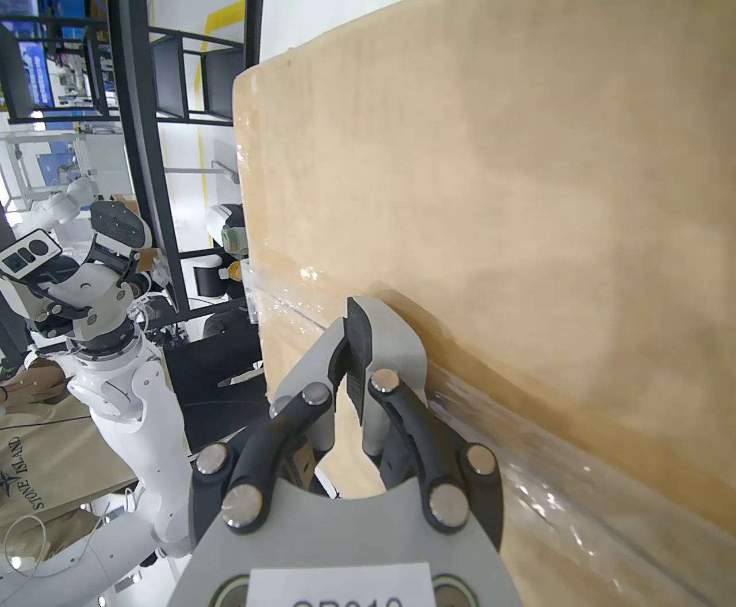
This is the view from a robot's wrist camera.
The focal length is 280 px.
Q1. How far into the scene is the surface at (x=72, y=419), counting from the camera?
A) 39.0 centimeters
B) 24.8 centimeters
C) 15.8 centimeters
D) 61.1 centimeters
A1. D) 61.1 centimeters

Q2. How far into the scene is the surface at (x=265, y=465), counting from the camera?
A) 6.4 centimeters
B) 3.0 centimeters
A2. A) 6.4 centimeters

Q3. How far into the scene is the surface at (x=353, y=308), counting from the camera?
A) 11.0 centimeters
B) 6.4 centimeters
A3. A) 11.0 centimeters

